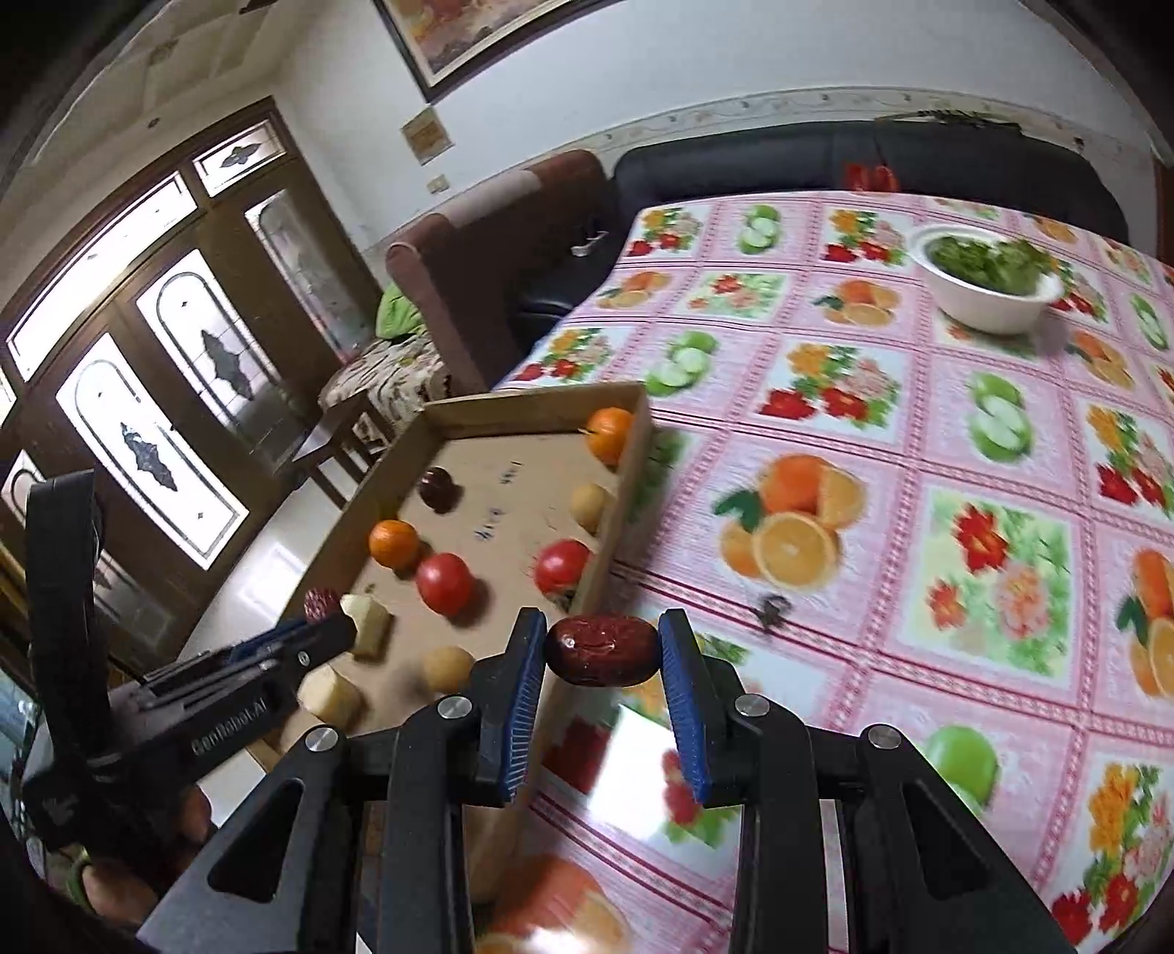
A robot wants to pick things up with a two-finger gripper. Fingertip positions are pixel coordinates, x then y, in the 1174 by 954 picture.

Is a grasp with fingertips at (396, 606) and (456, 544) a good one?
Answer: No

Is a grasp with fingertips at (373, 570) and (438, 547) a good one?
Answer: Yes

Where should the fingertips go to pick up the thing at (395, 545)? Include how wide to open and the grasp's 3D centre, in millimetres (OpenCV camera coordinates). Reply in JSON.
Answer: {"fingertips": [[378, 584], [432, 525]], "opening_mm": 55, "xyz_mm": [-130, 33, 283]}

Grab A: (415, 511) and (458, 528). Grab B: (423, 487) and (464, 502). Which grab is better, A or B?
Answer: B

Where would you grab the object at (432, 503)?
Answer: [[412, 517], [474, 474]]

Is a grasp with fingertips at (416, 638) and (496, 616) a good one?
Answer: No

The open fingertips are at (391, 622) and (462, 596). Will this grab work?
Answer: No

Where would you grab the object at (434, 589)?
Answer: [[426, 628], [487, 560]]

